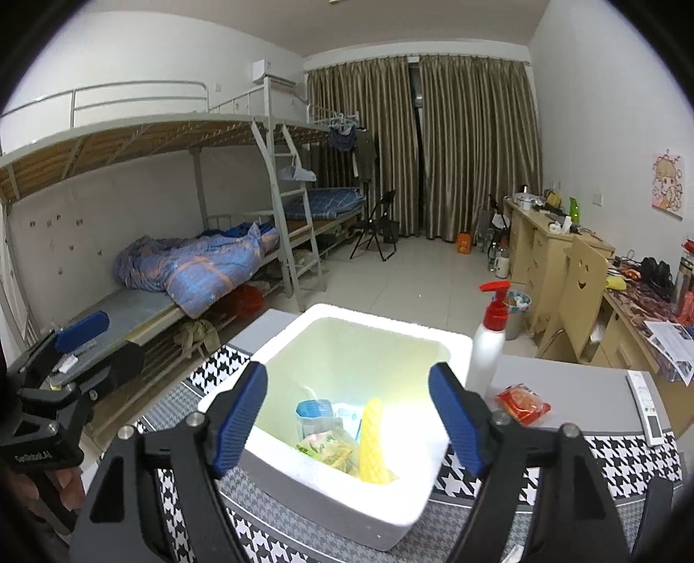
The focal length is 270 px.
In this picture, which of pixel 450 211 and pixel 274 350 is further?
pixel 450 211

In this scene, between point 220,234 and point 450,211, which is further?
point 450,211

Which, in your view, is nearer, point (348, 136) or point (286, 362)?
point (286, 362)

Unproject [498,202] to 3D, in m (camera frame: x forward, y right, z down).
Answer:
(2.999, 2.020, -1.250)

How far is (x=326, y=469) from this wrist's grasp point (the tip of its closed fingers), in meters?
0.064

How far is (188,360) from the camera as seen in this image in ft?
4.882

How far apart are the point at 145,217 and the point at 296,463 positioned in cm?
245.0

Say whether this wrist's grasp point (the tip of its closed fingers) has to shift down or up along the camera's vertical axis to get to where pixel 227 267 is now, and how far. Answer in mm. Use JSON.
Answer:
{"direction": "up", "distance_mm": 188}

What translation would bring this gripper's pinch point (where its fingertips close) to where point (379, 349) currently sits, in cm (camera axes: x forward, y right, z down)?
(13.2, 3.1, 1.8)

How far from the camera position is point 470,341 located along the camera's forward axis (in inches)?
8.70

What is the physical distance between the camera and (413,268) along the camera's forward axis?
8.902 ft

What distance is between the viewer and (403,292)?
2229 millimetres

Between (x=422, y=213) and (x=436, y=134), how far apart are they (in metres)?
1.220

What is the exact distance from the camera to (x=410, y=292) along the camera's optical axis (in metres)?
2.238

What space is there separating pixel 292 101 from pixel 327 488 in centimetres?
425.8

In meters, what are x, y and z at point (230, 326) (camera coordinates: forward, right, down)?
(1.852, -0.878, 0.234)

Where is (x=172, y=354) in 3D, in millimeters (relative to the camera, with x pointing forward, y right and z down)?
(1413, -1125, 385)

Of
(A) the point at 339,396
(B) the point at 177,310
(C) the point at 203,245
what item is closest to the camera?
(A) the point at 339,396

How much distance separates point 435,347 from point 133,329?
141.7 cm

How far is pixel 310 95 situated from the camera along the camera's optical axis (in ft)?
10.744

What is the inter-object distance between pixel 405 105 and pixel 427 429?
153.59 inches

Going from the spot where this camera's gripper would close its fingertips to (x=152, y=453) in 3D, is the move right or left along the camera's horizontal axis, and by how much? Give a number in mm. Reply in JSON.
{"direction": "left", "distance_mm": 61}

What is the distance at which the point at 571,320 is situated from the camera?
864 millimetres

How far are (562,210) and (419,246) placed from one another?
1.890 meters

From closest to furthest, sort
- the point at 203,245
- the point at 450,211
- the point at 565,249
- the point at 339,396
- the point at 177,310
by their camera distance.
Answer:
the point at 339,396 < the point at 565,249 < the point at 177,310 < the point at 203,245 < the point at 450,211

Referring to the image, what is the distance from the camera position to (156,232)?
1.861 m

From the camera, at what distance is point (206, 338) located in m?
1.558
